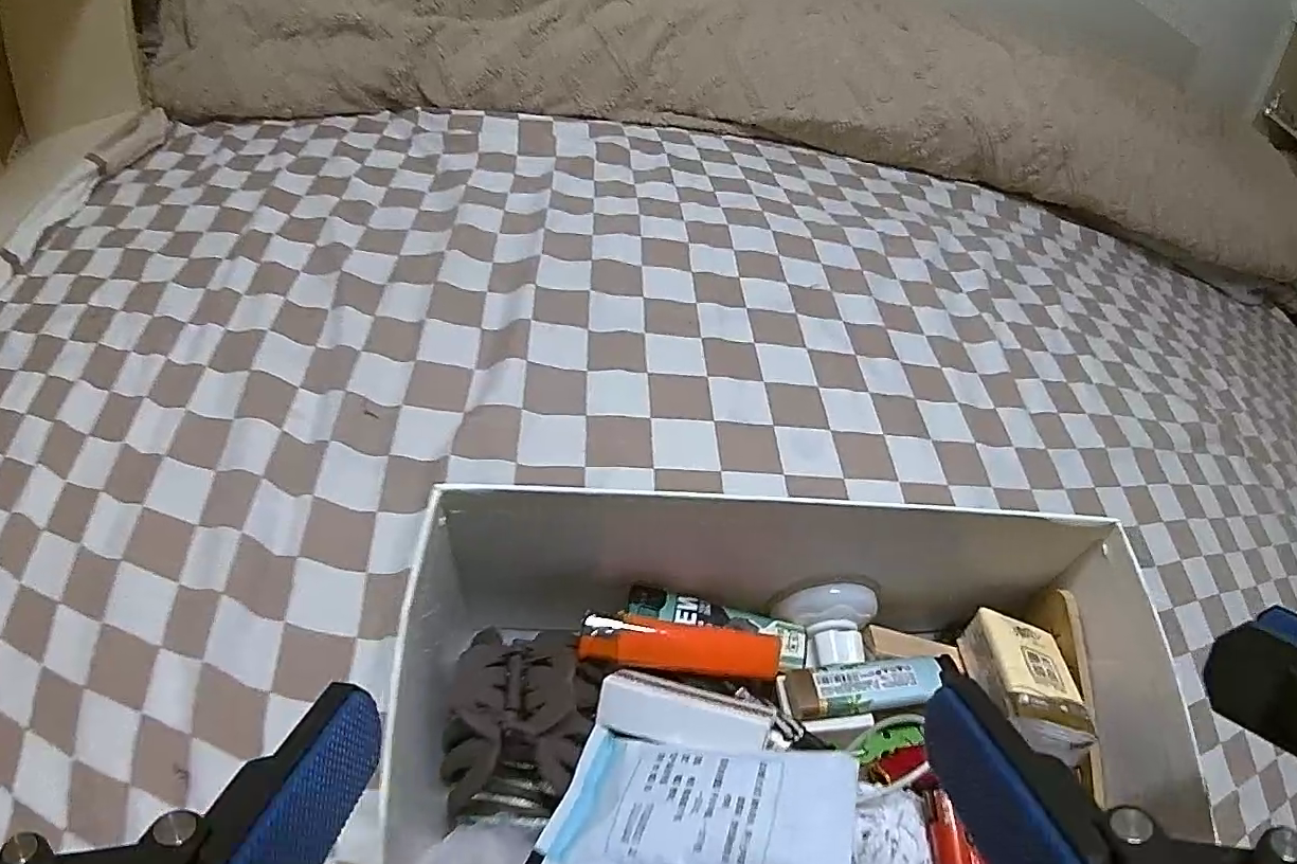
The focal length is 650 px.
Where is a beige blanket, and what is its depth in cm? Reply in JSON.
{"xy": [654, 40], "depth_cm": 61.6}
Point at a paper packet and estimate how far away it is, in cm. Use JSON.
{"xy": [706, 820], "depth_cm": 18.9}
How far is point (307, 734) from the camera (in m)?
0.09
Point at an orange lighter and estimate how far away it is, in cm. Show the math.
Location: (680, 649)
Opposite edges: (578, 635), (781, 660)
Apparent size = √((781 − 578)² + (660 − 635)²) = 205 px
True size ≈ 8.4 cm
Depth = focal length × true size / apparent size = 650 × 8.4 / 205 = 26.6 cm
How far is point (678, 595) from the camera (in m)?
0.28
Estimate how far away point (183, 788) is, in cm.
22.5
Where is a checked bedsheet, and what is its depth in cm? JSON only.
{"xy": [550, 304], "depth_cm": 44.3}
